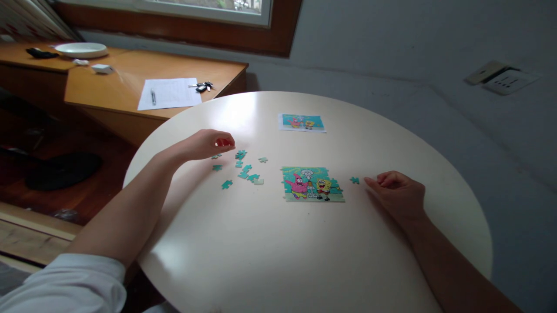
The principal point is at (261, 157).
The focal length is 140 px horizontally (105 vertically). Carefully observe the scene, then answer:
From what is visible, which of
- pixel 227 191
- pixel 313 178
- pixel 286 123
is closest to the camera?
pixel 227 191

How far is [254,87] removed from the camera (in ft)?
3.545

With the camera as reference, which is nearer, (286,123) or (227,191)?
(227,191)

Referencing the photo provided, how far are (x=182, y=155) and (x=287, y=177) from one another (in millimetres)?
208

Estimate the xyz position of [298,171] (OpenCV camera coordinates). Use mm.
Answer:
(83, 41, 315)

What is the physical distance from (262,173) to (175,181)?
0.177 meters

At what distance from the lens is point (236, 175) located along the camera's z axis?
0.981 feet

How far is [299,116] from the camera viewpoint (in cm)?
46.5

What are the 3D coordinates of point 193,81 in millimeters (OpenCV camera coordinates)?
(-307, -455, 626)

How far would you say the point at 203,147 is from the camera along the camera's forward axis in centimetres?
22.9

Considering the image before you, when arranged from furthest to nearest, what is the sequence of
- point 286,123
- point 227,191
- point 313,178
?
point 286,123 → point 313,178 → point 227,191

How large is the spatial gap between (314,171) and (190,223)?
27.5 centimetres

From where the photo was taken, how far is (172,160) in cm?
21.3

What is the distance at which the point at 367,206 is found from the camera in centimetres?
27.6

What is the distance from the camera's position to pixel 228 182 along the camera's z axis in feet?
0.937

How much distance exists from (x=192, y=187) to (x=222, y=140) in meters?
0.139

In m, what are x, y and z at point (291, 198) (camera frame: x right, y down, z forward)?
(0.058, 0.106, 0.272)

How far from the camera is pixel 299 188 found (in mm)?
288

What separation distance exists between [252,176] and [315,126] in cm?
30.0

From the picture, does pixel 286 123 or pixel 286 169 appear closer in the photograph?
pixel 286 169

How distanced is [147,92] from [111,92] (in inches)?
48.84

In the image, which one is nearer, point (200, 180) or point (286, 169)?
point (200, 180)

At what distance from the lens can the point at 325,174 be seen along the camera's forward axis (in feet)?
1.039
